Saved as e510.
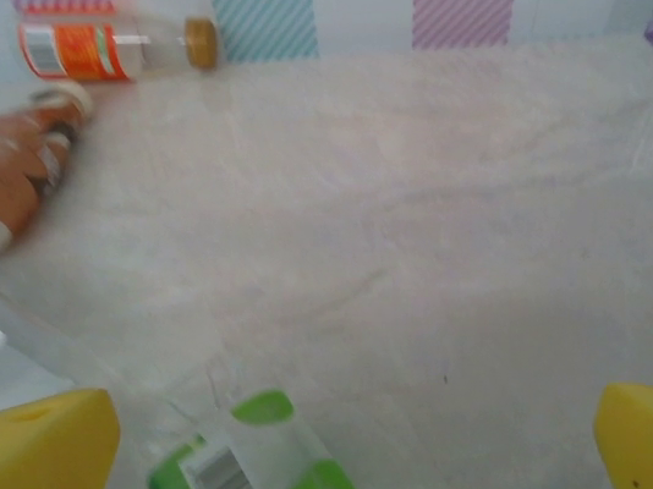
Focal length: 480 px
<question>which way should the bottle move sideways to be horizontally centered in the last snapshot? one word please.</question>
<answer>Right</answer>
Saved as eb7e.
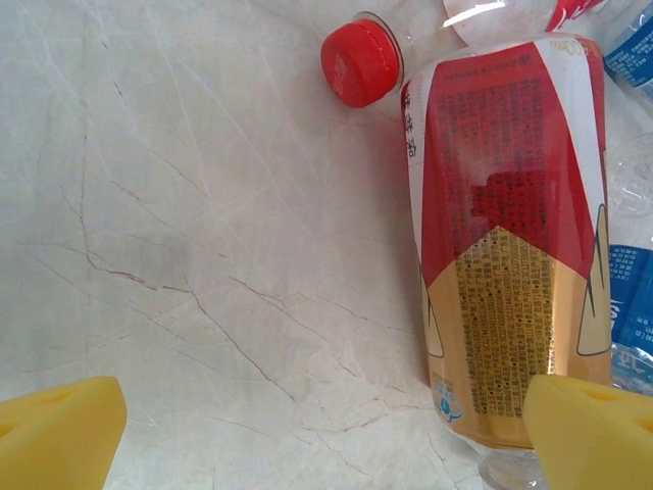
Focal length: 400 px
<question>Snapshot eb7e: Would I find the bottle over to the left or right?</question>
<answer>Right</answer>
